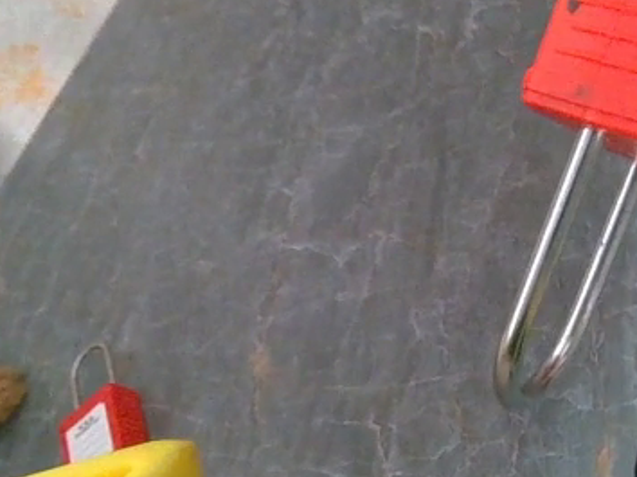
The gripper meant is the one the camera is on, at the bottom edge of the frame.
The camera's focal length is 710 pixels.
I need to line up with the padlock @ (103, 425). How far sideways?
left: 14.9 centimetres

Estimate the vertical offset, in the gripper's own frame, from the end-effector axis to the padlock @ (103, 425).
down: 17.3 centimetres

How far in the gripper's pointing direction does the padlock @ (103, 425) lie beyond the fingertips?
19.4 centimetres

